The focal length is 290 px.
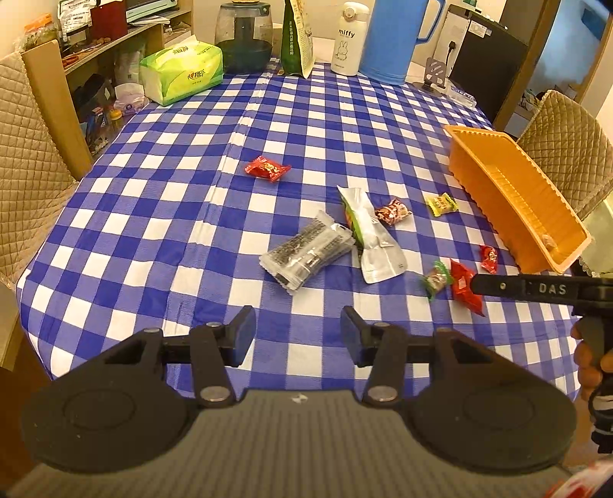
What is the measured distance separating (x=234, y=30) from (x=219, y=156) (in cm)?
33.9

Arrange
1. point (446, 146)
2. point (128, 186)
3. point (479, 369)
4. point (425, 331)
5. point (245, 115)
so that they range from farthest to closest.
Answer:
point (446, 146) > point (245, 115) > point (128, 186) > point (425, 331) > point (479, 369)

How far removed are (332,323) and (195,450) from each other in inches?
8.31

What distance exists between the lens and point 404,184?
1.210 feet

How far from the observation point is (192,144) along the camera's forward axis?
368 mm

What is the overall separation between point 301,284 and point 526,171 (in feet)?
1.588

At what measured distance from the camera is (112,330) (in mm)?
208

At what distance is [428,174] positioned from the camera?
39.8 cm

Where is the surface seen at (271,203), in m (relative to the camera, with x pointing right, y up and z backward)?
(-0.031, 0.044, -0.319)

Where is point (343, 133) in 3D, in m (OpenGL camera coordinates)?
(0.070, 0.172, -0.426)

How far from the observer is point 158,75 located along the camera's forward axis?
38.5cm

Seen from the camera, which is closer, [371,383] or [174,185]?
[371,383]

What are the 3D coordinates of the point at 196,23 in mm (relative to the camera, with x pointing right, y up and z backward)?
(-529, 1125, -1077)

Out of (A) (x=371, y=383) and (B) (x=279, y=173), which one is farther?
(B) (x=279, y=173)

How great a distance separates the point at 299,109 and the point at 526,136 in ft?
3.109

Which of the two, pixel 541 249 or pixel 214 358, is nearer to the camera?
pixel 214 358

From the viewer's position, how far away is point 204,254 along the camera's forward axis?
0.875 feet

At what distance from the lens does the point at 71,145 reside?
654 mm

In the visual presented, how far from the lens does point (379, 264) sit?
27.5cm

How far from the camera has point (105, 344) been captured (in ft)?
0.653

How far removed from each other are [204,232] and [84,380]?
23.8 cm

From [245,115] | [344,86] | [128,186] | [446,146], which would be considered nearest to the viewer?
[128,186]

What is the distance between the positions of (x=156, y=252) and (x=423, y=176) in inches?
14.64
